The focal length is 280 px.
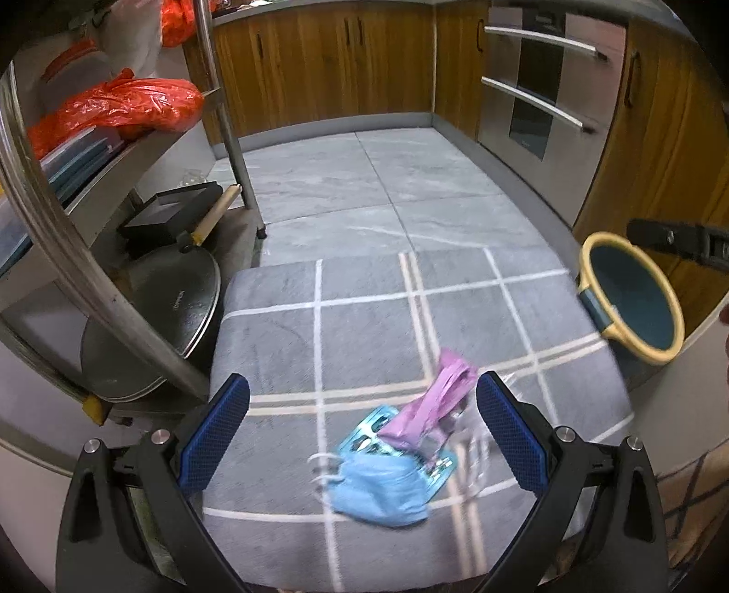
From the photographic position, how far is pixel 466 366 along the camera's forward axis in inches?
9.53

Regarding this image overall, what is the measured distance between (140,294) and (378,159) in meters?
1.038

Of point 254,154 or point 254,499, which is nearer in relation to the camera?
point 254,499

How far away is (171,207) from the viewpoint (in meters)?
0.611

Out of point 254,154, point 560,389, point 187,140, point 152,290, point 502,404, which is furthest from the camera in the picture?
point 254,154

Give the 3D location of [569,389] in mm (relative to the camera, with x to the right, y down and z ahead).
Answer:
(242, 109, 255)

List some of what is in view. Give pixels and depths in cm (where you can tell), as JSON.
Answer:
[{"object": "grey checked cloth", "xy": [364, 328], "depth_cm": 32.8}, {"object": "pink wrapper", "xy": [431, 402], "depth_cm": 22.2}, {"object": "metal shelf rack", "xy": [88, 291]}, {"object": "light blue face mask", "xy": [382, 487], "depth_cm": 18.6}, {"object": "teal foil packet", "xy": [371, 432], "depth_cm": 24.7}, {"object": "pan lid", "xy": [178, 304], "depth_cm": 35.7}]

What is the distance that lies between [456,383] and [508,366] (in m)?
0.094

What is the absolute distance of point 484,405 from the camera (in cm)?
10.0

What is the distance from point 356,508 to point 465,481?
0.106 meters

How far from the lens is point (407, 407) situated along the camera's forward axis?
24.4 cm

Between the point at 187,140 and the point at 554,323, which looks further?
the point at 187,140

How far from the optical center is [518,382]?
27.3 centimetres

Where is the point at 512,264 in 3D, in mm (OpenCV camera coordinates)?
(220, -47, 379)

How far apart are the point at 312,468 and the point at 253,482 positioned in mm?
64

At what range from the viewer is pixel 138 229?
0.487 meters

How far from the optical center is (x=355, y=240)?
2.547 ft

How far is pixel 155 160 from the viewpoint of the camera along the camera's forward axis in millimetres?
247
